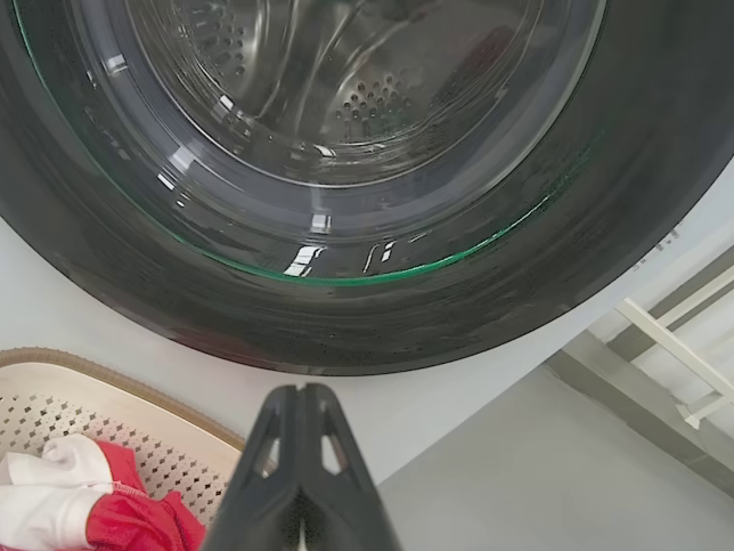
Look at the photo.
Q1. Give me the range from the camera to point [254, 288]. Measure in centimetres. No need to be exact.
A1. 42 cm from the camera.

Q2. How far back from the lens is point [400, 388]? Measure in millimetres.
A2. Estimated at 475 mm.

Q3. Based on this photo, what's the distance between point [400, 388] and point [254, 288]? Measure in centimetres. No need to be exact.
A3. Just about 16 cm.

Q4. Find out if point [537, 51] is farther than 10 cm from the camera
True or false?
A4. True

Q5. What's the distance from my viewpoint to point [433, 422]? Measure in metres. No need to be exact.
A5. 0.50 m or so.

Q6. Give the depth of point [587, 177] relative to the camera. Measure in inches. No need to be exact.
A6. It's roughly 15 in from the lens.

